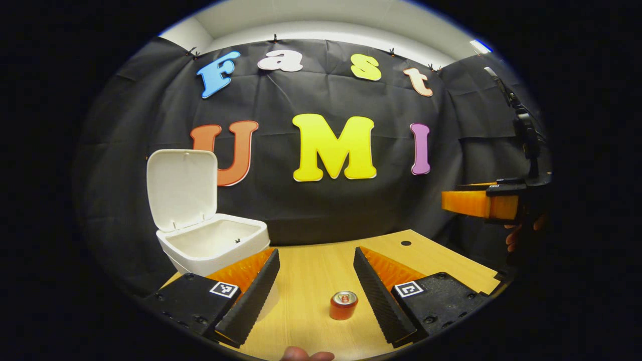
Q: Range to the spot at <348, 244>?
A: approx. 66.3 centimetres
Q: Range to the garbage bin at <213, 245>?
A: approx. 31.4 centimetres
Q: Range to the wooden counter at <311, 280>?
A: approx. 43.4 centimetres
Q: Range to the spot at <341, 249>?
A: approx. 62.9 centimetres
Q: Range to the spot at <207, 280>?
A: approx. 6.2 centimetres
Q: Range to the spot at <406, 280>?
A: approx. 7.6 centimetres
